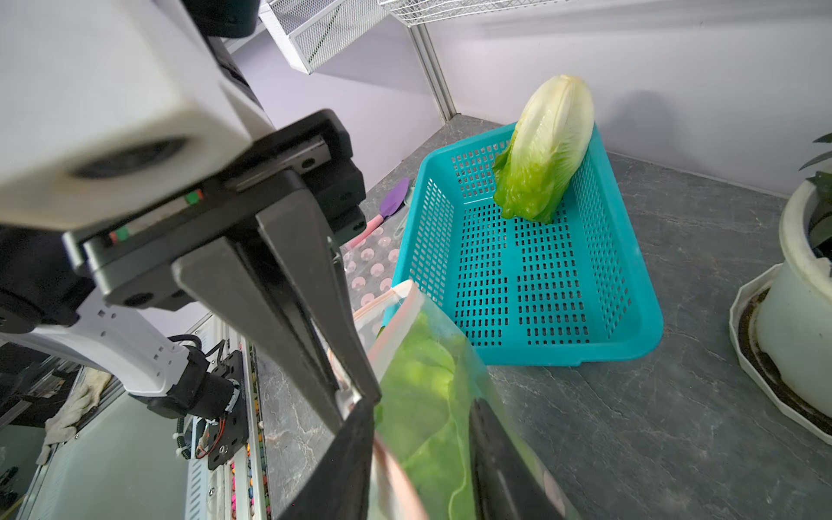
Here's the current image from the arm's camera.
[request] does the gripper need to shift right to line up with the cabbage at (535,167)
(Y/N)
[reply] Y
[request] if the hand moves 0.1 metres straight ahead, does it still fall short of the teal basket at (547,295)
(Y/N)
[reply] Y
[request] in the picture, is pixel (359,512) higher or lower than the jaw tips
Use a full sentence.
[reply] In the picture, pixel (359,512) appears lower than the jaw tips.
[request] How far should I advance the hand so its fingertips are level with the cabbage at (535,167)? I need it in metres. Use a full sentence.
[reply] Only counting the approach direction, the cabbage at (535,167) is forward of the fingertip plane by 0.332 metres.
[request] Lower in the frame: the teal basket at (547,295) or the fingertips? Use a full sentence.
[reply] In the frame, the fingertips appear lower than the teal basket at (547,295).
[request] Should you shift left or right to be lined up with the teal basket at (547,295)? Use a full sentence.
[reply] To line up with the teal basket at (547,295), the gripper must shift right.
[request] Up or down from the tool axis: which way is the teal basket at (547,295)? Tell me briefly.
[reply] It's down.
